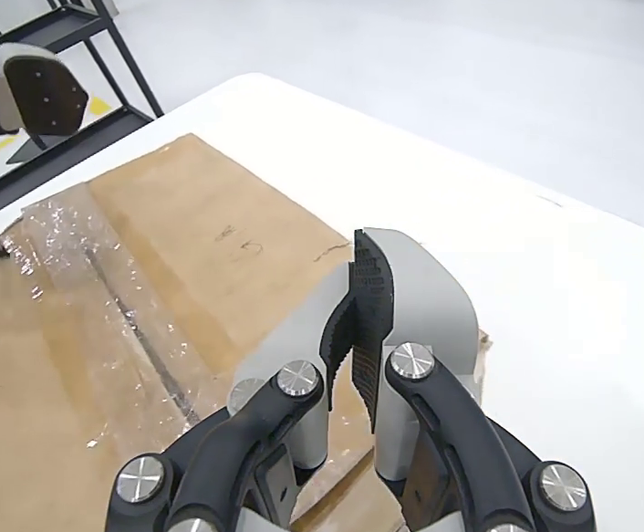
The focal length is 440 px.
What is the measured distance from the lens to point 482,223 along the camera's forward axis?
0.447 m

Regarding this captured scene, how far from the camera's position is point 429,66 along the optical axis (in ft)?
6.365

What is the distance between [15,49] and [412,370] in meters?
0.300

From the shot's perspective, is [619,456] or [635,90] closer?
[619,456]

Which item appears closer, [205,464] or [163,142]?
[205,464]

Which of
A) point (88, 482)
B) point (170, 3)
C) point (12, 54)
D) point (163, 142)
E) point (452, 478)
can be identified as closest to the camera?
point (452, 478)

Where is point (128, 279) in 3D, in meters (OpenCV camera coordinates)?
(-0.124, 0.011, 0.285)

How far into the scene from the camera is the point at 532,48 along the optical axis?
6.039 ft

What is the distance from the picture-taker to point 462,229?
0.450 meters

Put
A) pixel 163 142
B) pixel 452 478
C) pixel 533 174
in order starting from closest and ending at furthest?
pixel 452 478
pixel 163 142
pixel 533 174

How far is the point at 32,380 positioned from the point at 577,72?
2.007 metres

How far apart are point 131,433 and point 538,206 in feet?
1.347

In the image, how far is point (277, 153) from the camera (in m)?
0.624

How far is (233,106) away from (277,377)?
0.735 metres

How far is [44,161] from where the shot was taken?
4.800 ft

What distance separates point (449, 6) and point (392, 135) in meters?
2.227

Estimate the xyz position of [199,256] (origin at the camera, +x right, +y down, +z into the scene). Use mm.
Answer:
(-80, -3, 280)

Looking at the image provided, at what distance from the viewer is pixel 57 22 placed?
1.248m

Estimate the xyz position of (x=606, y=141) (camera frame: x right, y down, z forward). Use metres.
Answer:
(0.938, -0.408, 1.362)

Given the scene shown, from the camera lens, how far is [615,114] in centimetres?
143.6

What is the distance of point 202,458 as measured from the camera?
0.236 ft

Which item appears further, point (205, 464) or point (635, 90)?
point (635, 90)

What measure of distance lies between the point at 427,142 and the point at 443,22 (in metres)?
2.050
